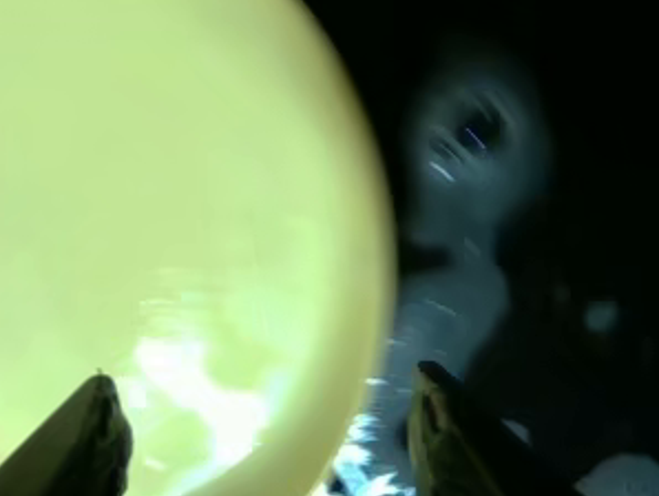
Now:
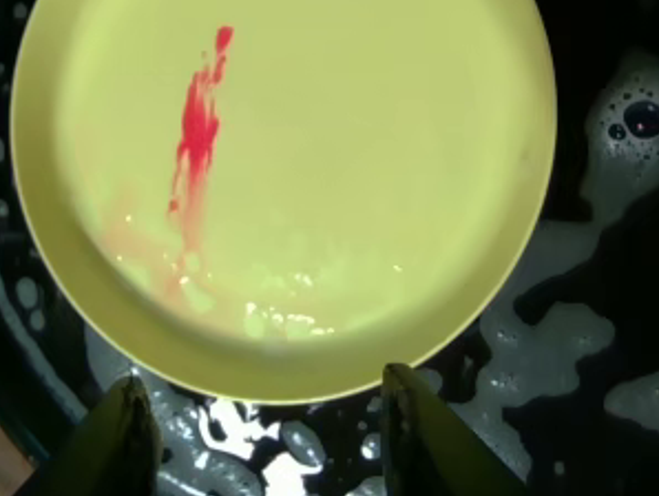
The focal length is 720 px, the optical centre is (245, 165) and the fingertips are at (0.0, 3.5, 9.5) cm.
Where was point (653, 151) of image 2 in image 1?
[496, 169]
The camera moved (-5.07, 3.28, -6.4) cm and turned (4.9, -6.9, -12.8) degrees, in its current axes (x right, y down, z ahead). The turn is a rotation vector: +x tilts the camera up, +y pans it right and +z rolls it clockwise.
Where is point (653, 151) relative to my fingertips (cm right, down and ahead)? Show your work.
Match in image 1: (496, 169)
Lens distortion: small
With the camera's turn undone = (496, 169) rotated by (-4.9, 6.9, 12.8) degrees = (585, 301)
Parallax in y = 301 - 151 = 150 px
Pixels from centre = 301 - 165 = 136 px
Depth = (focal length * move down - pixels from centre * move ahead) / parallax = (720 * 3.28 - 136 * (-6.4)) / 150 = (2361.6 - (-870.4)) / 150 = 3232 / 150 = 21.5 cm
Right of the camera = (x - centre x) * depth / focal length = (653 - 245) * 21.5 / 720 = 12.2 cm
Down from the camera = (y - centre y) * depth / focal length = (151 - 165) * 21.5 / 720 = -0.4 cm
From the fingertips = (right, down, depth) - fingertips = (12.2, -0.4, 21.5) - (0.0, 3.5, 9.5) = (12.2, -3.9, 12.0) cm
Between the fingers? no
